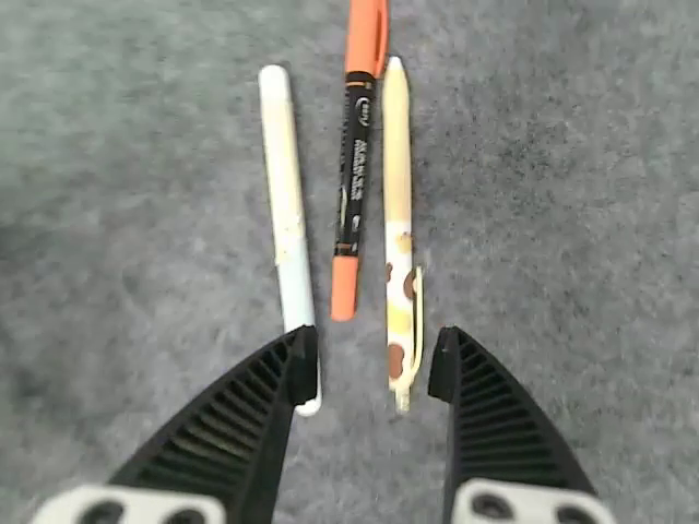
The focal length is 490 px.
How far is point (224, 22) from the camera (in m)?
0.226
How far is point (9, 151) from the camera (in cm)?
22.2
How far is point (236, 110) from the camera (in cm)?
22.3
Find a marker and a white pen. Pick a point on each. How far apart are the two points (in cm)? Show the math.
Marker: pixel (355, 164), depth ≈ 21.4 cm
White pen: pixel (286, 218), depth ≈ 21.1 cm
Offset in the image plane ≈ 3.8 cm
Depth offset = 21.4 - 21.1 = 0.3 cm
Total distance = sqrt(offset in the image plane^2 + depth offset^2) = sqrt(3.8^2 + 0.3^2) = 3.8 cm
